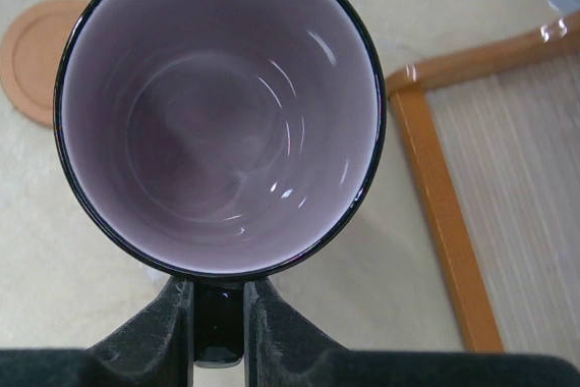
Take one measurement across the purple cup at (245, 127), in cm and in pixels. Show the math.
Real size ≈ 8.6 cm
Edges: (55, 127), (384, 127)
Apparent size = 384 − 55 = 329 px
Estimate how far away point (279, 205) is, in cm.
14.8
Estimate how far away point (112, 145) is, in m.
0.14
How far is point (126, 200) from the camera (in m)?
0.13
